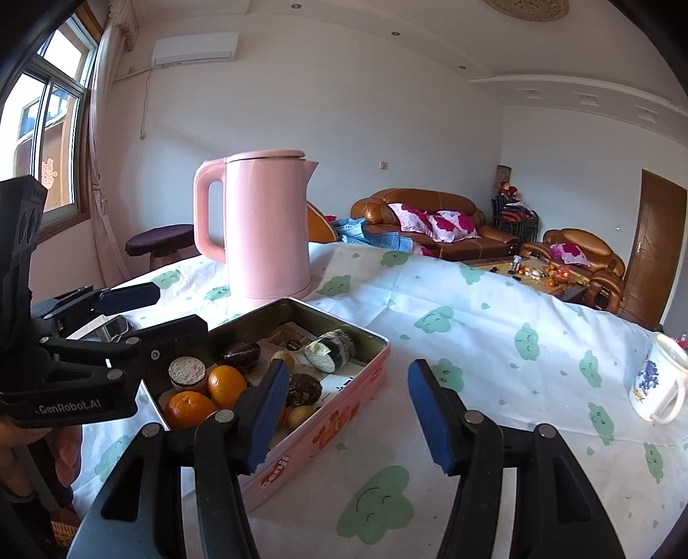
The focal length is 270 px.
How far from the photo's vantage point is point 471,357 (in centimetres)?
29.2

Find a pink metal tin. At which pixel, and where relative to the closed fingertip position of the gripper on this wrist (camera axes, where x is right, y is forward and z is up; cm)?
[348, 391], offset (0.0, 6.0, -3.4)

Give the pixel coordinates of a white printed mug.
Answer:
(658, 382)

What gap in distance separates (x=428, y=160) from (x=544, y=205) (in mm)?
2063

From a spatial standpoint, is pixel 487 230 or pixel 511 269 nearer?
pixel 511 269

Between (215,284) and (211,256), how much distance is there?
0.066m

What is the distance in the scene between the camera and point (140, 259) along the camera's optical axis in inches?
69.08

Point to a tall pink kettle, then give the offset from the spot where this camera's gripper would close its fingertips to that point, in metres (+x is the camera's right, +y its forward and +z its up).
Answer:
(267, 227), offset (-0.111, 0.216, 0.131)

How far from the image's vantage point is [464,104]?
2829mm

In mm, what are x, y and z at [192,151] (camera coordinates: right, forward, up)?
(-1354, 1770, 1274)

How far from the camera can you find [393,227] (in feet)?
7.760

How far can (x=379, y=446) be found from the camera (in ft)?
0.611

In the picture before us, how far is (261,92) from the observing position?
5.961ft

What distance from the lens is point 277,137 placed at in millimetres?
2087

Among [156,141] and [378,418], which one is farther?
[156,141]

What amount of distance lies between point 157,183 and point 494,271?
9.130ft

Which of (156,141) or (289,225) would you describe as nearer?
(289,225)

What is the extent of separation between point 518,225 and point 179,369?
4.098 m

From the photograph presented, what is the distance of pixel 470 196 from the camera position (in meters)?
3.494

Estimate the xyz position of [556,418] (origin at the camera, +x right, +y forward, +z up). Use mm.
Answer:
(222, 191, -129)
